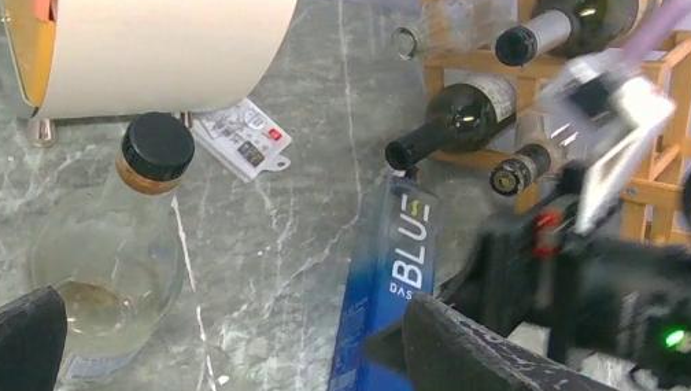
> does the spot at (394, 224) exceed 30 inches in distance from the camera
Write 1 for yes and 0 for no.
0
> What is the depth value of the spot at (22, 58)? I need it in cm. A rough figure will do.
38 centimeters
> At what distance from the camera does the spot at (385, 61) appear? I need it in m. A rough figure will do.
0.76 meters
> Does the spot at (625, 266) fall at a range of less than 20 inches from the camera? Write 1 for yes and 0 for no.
1
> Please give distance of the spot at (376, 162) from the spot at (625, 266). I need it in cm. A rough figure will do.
40 centimeters
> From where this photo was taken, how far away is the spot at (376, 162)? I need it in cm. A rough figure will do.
66 centimeters
